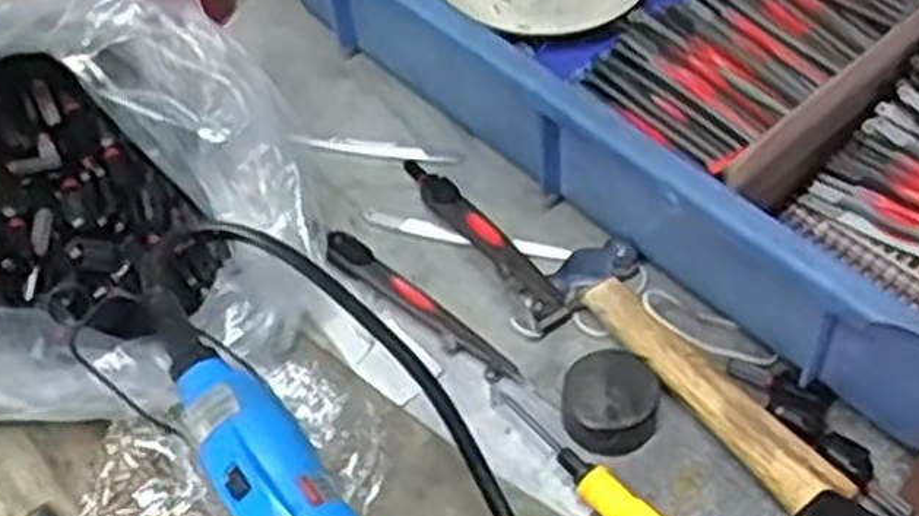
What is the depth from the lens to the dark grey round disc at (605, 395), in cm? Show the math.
Opposite edges: (611, 347), (611, 457)
Real span across the view: about 4.4 cm
Span in pixels = 457 - 347 = 110 px
Focal length: about 1090 px
Distance = focal length * real span / span in pixels = 1090 * 4.4 / 110 = 43.6 cm
